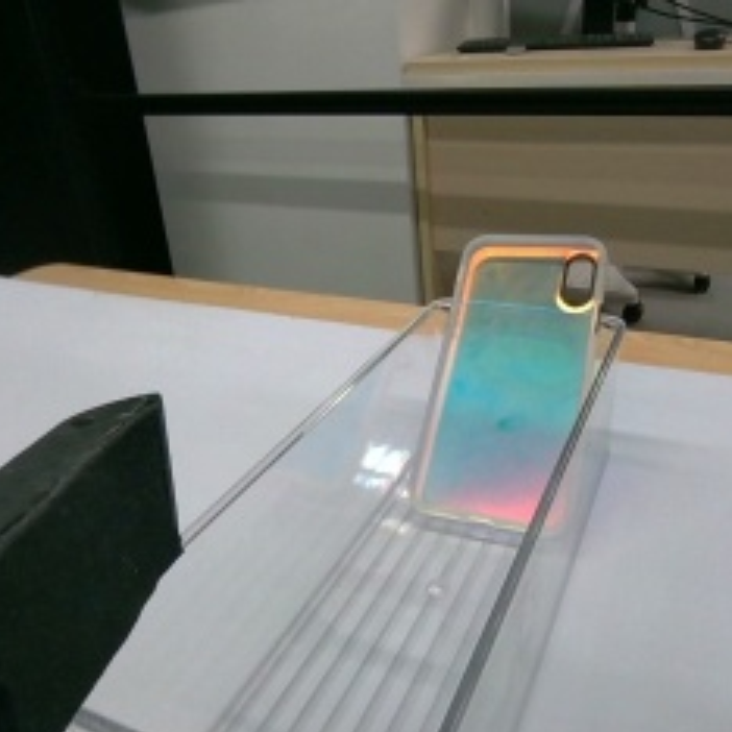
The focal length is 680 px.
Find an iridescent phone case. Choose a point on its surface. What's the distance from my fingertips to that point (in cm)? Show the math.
Where the fingertips would meet: at (483, 414), depth ≈ 11.2 cm
Iridescent phone case: at (517, 355), depth ≈ 33.2 cm
Forward = object depth − fingertip depth = 33.2 − 11.2 = 22.0 cm
Right of the fingertips ≈ 3.4 cm
Down from the fingertips ≈ -1.6 cm
Distance = √(forward² + right² + down²) = √(22.0² + 3.4² + (-1.6)²) = 22.3 cm
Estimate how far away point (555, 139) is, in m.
1.411
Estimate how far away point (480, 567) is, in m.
0.281
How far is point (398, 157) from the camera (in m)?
1.542
